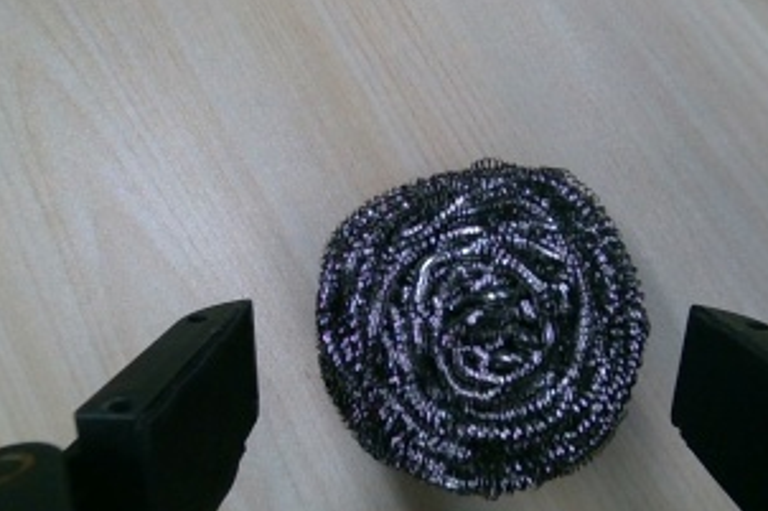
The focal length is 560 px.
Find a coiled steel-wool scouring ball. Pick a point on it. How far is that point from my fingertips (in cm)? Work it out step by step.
Where the fingertips would meet: at (454, 321), depth: about 11.2 cm
Coiled steel-wool scouring ball: at (484, 319), depth: about 8.8 cm
Forward = object depth - fingertip depth = 8.8 - 11.2 = -2.4 cm
Right of the fingertips: about 0.3 cm
Down from the fingertips: about -0.2 cm
Distance = sqrt(forward^2 + right^2 + down^2) = sqrt((-2.4)^2 + 0.3^2 + (-0.2)^2) = 2.4 cm
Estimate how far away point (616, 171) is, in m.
0.12
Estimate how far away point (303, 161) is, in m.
0.13
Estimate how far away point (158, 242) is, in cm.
13.4
